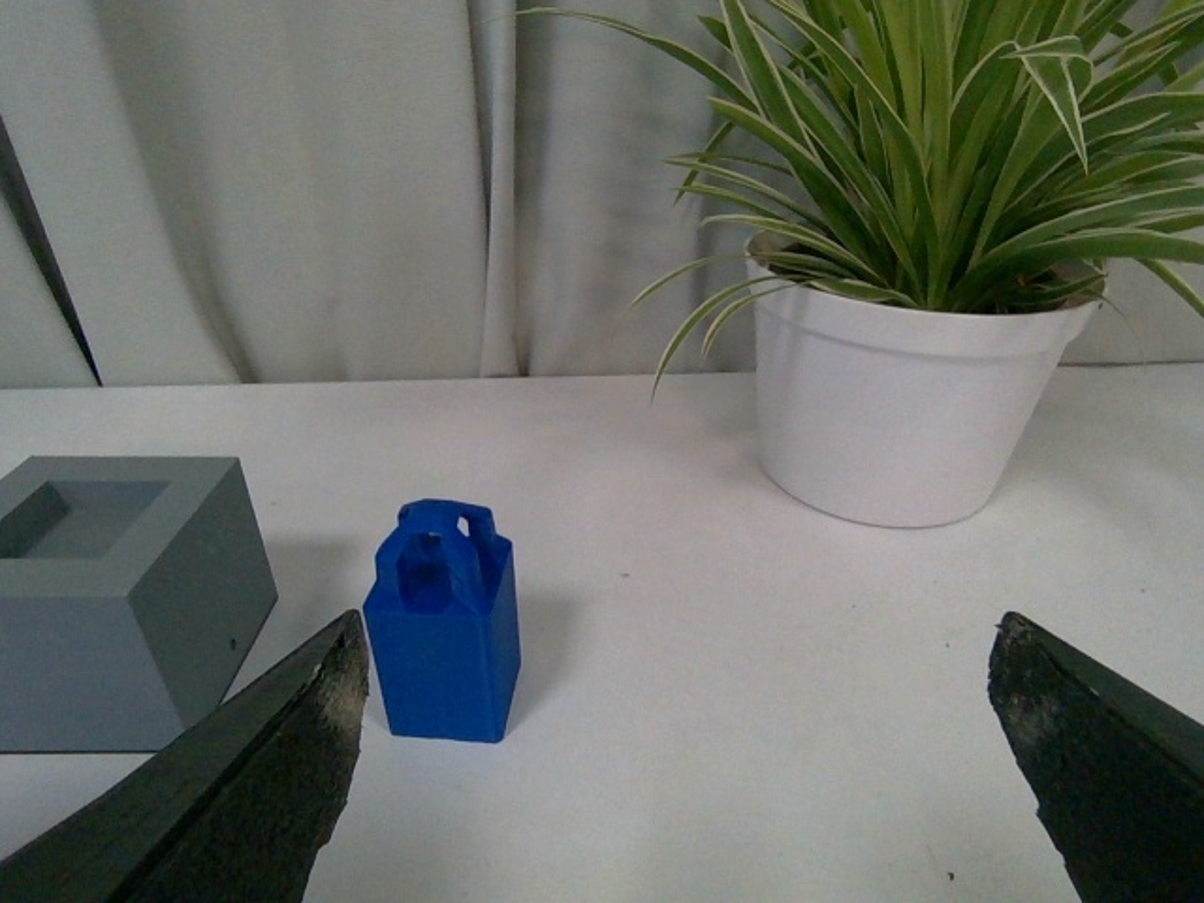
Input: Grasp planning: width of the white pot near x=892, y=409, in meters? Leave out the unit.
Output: 0.142
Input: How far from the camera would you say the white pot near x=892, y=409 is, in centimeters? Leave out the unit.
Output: 36.7
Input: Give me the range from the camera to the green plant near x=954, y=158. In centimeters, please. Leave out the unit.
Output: 33.4
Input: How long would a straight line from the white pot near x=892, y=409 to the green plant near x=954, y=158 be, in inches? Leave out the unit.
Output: 4.6
